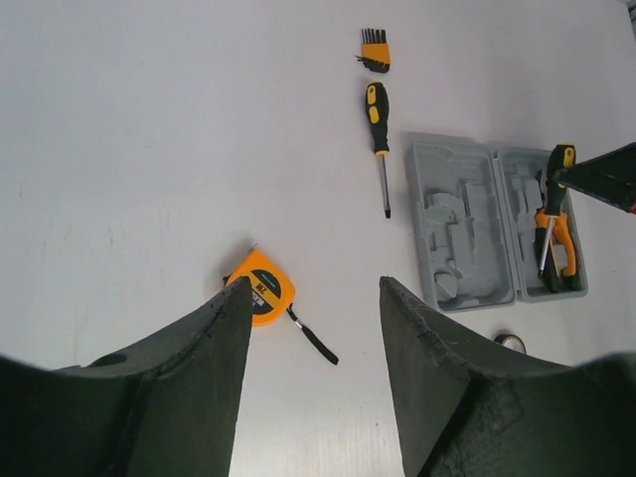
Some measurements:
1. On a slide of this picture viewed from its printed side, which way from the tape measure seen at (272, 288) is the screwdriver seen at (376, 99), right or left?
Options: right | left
right
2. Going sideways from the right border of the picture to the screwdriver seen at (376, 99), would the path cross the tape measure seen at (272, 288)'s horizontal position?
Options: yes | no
no
